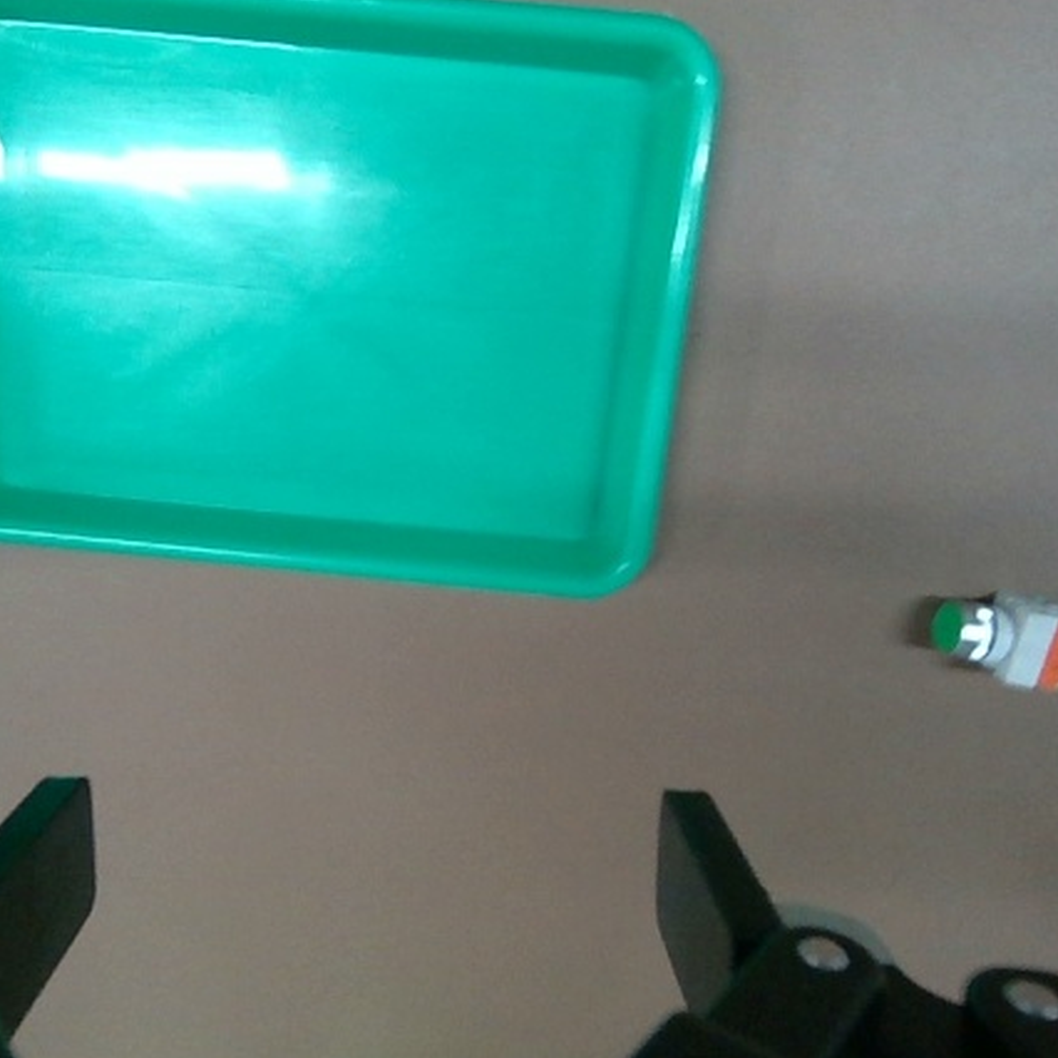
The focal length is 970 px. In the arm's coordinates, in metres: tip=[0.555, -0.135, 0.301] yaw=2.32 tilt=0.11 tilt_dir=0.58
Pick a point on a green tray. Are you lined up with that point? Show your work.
Green tray: at (311, 271)
Spot straight below the gripper: (428, 485)
Offset right in the picture ≈ -0.051 m
Offset up in the picture ≈ 0.101 m
Picture right, in the arm's axes = (cos(yaw), sin(yaw)) = (cos(2.32), sin(2.32)) = (-0.681, 0.732)
Picture up, in the arm's axes = (-sin(yaw), cos(yaw)) = (-0.732, -0.681)
Move = offset right × picture right + offset up × picture up = -0.051 × (-0.681, 0.732) + 0.101 × (-0.732, -0.681) = (-0.039, -0.106) m
Target = tip + move = (0.555, -0.135) + (-0.039, -0.106) = (0.516, -0.241) m
Length of the move = √((-0.039)² + (-0.106)²) = 0.113 m
Lined up (within 0.02 m)? 0.113 ≥ 0.02, so no
